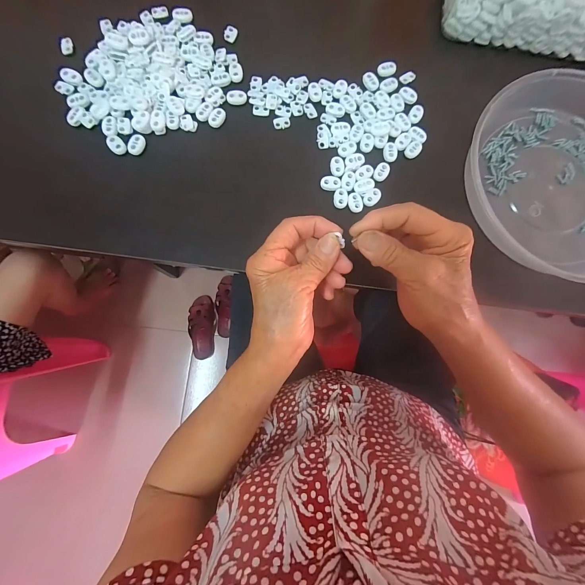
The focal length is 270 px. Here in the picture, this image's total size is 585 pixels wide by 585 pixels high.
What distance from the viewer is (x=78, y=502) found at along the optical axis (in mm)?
1399

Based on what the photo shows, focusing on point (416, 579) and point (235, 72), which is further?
point (235, 72)

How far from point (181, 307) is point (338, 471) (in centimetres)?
85.7

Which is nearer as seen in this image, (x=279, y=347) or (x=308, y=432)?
(x=279, y=347)

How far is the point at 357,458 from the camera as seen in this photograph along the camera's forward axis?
24.3 centimetres

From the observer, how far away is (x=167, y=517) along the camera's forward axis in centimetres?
24.3

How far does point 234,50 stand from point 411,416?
0.483 metres

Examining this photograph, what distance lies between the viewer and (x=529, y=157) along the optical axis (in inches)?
12.77

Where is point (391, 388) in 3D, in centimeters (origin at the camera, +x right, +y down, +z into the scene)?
(13.8, 13.4, 38.2)

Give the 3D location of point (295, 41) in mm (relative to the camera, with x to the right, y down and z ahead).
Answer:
(3, -306, 335)

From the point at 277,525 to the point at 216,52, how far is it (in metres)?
0.468

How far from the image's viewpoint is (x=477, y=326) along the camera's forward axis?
0.213 meters

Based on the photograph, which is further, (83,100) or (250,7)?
(250,7)

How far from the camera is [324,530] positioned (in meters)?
0.194

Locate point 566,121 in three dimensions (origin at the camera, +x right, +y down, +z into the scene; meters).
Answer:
(0.334, -0.208, 0.334)

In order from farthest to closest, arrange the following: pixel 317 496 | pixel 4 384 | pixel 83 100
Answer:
pixel 4 384 > pixel 83 100 > pixel 317 496

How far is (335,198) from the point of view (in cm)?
30.1

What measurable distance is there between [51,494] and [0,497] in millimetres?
221

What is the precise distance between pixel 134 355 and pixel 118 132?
895 mm

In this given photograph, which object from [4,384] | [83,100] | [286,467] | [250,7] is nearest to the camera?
[286,467]

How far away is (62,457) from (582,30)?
6.880 feet

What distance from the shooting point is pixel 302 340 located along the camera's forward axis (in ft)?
0.723

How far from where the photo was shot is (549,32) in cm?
32.4
